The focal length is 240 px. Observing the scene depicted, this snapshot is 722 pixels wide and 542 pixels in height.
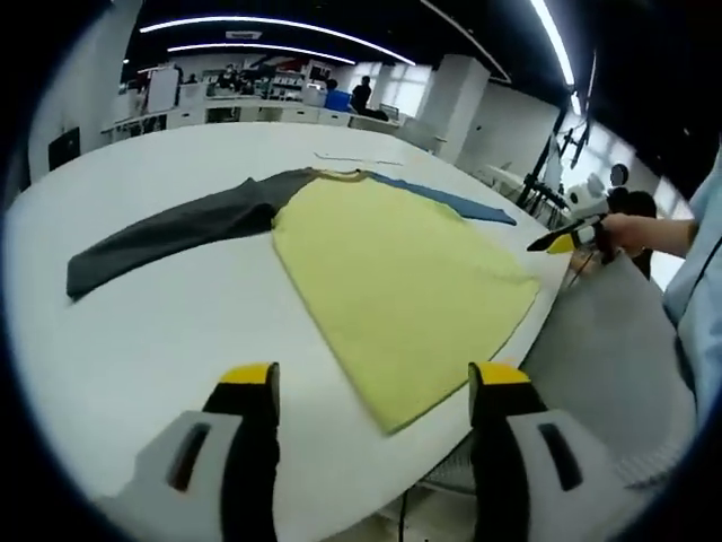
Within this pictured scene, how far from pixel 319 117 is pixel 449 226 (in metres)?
2.37

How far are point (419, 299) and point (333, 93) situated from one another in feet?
9.21

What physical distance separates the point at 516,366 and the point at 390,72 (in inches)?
267.67

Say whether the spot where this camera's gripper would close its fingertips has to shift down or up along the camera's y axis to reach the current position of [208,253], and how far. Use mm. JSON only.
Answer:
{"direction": "up", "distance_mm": 64}

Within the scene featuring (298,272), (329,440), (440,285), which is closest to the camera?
(329,440)

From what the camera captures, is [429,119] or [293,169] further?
[429,119]

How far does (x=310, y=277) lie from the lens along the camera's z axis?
0.735 ft

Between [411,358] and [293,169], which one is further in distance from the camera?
[293,169]

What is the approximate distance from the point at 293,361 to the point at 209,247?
0.16m

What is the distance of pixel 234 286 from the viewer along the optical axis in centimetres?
19.1

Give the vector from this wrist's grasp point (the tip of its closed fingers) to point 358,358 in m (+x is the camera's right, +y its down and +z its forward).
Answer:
(-0.007, 0.020, 0.047)

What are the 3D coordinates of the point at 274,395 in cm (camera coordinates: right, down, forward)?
(-4.3, 5.7, 8.7)

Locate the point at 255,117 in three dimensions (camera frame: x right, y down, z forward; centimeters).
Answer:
(-227.4, -290.3, 360.1)

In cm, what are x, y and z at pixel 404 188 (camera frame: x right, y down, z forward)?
(7.2, -17.1, 49.9)

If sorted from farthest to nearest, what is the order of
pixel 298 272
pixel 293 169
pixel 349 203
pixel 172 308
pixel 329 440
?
1. pixel 293 169
2. pixel 349 203
3. pixel 298 272
4. pixel 172 308
5. pixel 329 440

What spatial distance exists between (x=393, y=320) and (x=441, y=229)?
0.762 feet

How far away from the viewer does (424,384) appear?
0.17 m

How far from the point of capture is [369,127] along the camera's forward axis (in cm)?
260.3

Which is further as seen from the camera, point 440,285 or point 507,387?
point 440,285

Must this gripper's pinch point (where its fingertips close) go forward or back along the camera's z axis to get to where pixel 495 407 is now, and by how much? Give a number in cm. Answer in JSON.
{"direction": "back", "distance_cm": 5.6}

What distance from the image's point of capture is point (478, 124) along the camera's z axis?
13.382 ft

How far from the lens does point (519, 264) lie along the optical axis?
0.38m

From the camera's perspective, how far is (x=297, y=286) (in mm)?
211

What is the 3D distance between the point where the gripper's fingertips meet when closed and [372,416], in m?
0.05

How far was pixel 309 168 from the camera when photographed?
0.44 m

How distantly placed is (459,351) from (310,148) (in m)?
0.62

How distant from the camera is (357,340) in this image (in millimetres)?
184
